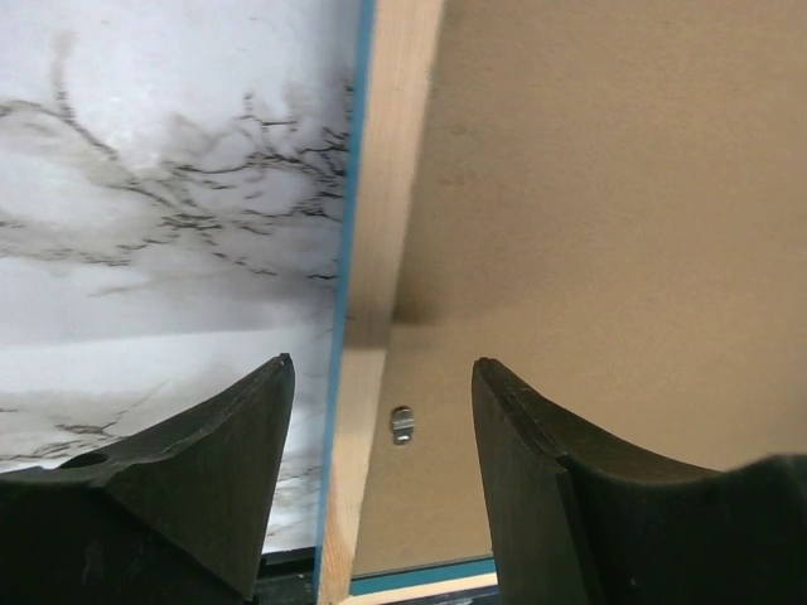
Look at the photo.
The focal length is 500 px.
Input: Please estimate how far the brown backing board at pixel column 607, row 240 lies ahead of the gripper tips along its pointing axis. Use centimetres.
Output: 4.0 centimetres
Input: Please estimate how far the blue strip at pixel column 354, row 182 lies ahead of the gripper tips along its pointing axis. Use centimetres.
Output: 2.9 centimetres
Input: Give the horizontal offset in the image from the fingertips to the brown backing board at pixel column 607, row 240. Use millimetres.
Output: Right 73 millimetres
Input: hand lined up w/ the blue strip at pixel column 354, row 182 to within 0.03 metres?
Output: Nope
